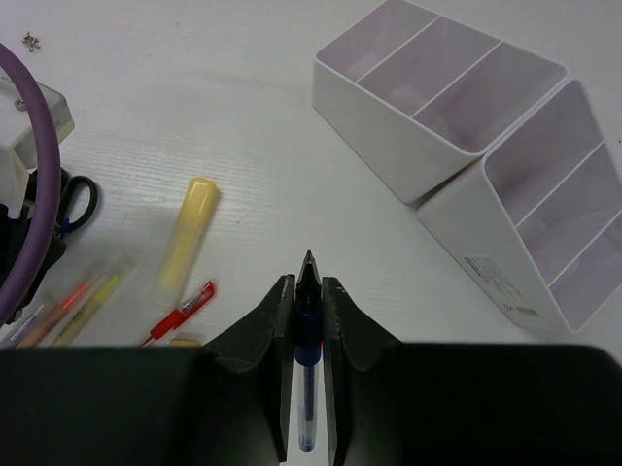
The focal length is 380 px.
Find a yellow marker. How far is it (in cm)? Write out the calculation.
Location: (201, 193)
Opposite edges: (160, 310), (206, 180)
Apparent span = sqrt((206 - 160)**2 + (310 - 180)**2) = 138 px
Real span ~ 11.8 cm
Distance = focal length * real span / apparent span = 380 * 11.8 / 138 = 32.5 cm
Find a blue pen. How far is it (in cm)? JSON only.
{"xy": [307, 305], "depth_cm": 12.5}
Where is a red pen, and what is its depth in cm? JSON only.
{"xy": [180, 315], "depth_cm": 32.3}
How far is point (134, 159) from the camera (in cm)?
35.2
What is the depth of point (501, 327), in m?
0.343
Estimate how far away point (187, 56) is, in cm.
37.3
